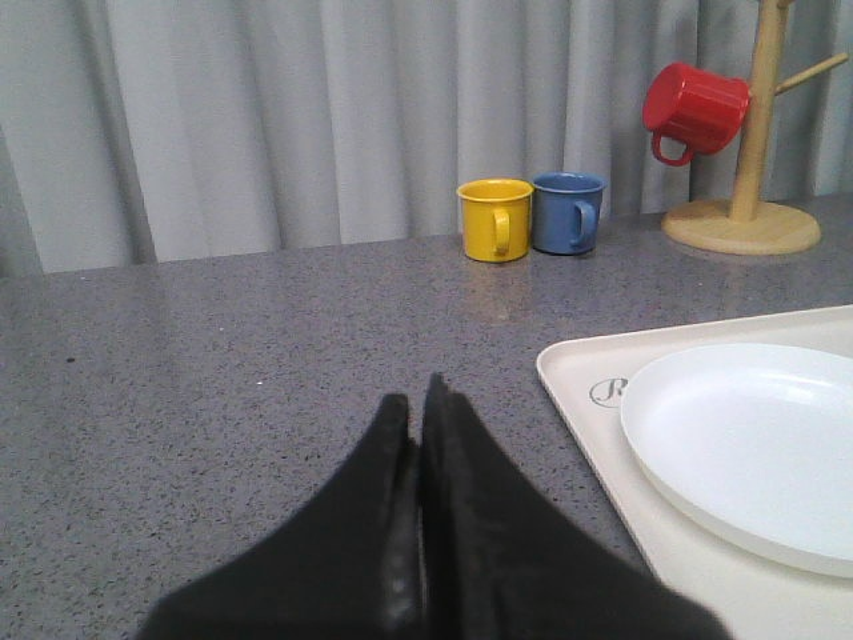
If the wooden mug tree tows the yellow mug behind it, which way is the pair heading in the image, right or left?
=> right
With x counting up from the image's left edge, would assigning the yellow mug's x to the wooden mug tree by mistake give an x that is too large or too small?
=> too small
